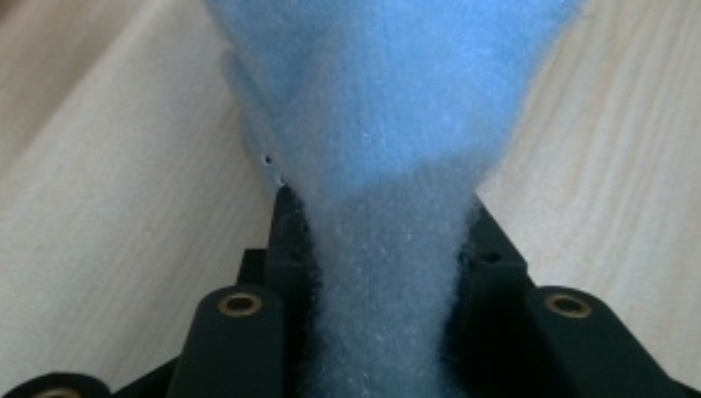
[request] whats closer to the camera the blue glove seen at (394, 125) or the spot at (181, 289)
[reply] The blue glove seen at (394, 125)
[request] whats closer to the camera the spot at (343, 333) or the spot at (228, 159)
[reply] The spot at (343, 333)
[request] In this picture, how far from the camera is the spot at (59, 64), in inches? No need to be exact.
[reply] 5 inches
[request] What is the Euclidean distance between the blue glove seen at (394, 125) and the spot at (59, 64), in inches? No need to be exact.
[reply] 4 inches
